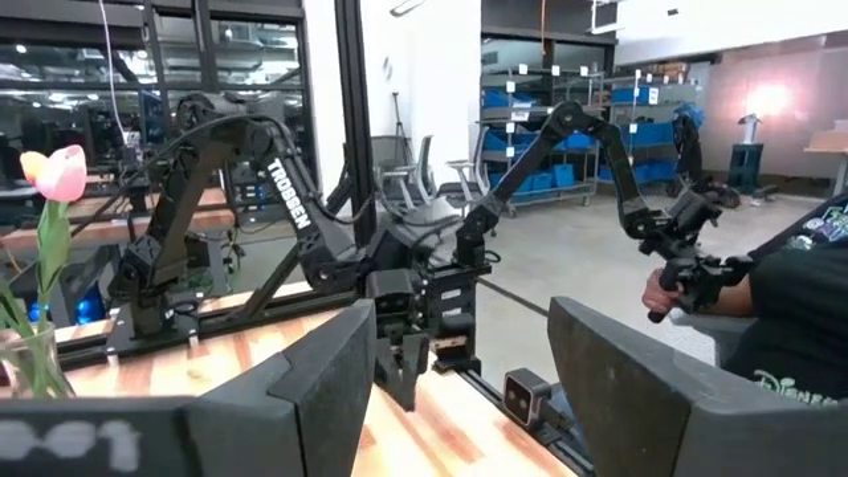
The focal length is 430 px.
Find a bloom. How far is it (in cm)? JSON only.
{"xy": [57, 172], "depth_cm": 34.4}
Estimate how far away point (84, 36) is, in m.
3.49
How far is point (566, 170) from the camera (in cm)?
544.8
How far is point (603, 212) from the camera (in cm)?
521.0
